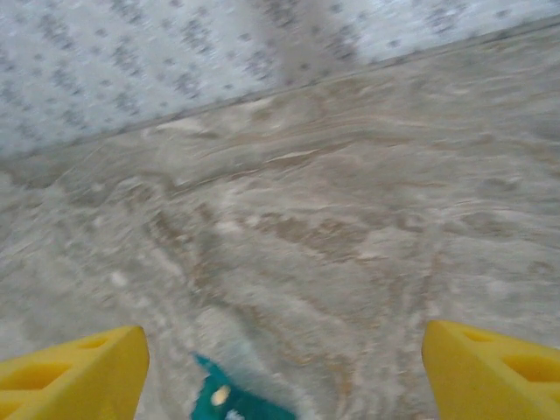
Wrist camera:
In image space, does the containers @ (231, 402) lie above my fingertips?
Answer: No.
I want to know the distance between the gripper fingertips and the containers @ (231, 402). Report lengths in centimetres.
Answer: Distance is 23.4 centimetres.
